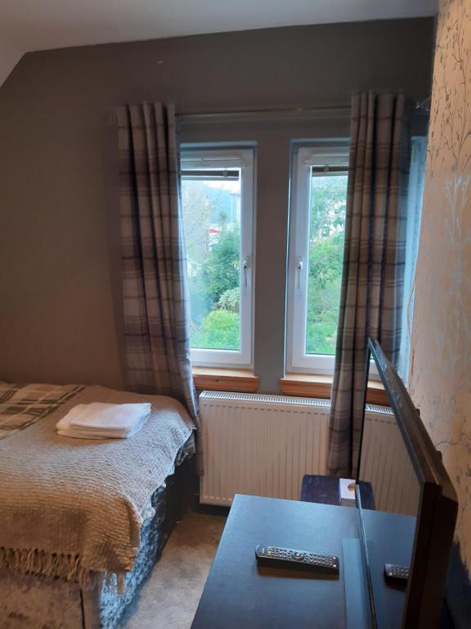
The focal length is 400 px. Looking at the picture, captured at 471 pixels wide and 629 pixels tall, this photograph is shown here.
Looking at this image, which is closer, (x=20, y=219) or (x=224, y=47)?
(x=224, y=47)

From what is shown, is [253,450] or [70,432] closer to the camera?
[70,432]

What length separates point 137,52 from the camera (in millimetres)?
1936

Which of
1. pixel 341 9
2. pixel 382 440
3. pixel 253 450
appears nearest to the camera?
pixel 382 440

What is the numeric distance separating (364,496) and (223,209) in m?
1.53

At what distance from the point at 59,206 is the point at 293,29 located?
4.78 feet

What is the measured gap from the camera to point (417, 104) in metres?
1.71

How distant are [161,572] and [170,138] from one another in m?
2.02

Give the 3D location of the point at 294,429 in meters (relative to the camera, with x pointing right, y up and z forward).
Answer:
(0.30, -0.57, 1.98)

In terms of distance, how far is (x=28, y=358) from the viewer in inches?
93.1

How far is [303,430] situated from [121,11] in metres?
2.06

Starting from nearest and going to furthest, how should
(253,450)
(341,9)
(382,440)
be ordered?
(382,440), (341,9), (253,450)

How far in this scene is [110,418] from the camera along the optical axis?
1.75 m

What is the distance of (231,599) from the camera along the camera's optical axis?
0.92 metres

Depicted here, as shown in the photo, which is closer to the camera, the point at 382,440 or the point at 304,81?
the point at 382,440

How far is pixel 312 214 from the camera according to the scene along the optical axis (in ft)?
6.58

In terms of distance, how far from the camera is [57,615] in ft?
4.63

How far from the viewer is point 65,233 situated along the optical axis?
7.14 feet

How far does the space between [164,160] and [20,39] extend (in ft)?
3.09

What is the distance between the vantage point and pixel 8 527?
1356mm

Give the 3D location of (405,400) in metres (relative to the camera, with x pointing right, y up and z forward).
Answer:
(0.30, -0.15, 0.71)

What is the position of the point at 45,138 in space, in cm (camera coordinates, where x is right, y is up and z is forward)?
(-101, 94, 211)

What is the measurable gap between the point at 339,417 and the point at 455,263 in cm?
113
